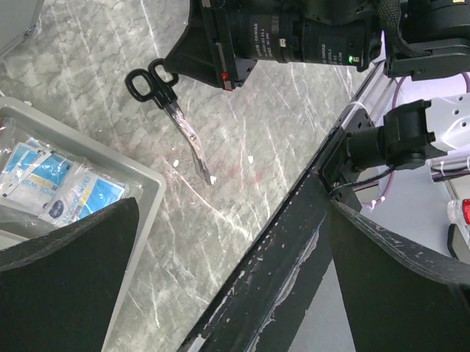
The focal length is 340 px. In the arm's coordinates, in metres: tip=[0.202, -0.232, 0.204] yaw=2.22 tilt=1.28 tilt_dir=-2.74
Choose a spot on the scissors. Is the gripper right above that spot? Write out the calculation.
Scissors: pixel (162, 94)
Going straight down, the gripper lands at: (98, 236)
Gap right in the picture ≈ 0.043 m
Gap up in the picture ≈ 0.153 m
Picture right, in the arm's axes = (cos(yaw), sin(yaw)) = (cos(2.22), sin(2.22)) = (-0.605, 0.797)
Picture up, in the arm's axes = (-sin(yaw), cos(yaw)) = (-0.797, -0.605)
Move = gap right × picture right + gap up × picture up = 0.043 × (-0.605, 0.797) + 0.153 × (-0.797, -0.605) = (-0.148, -0.058) m
New position = tip + move = (0.202, -0.232) + (-0.148, -0.058) = (0.054, -0.290) m
Length of the move = √((-0.148)² + (-0.058)²) = 0.159 m
Lined up (within 0.02 m)? 0.159 ≥ 0.02, so no
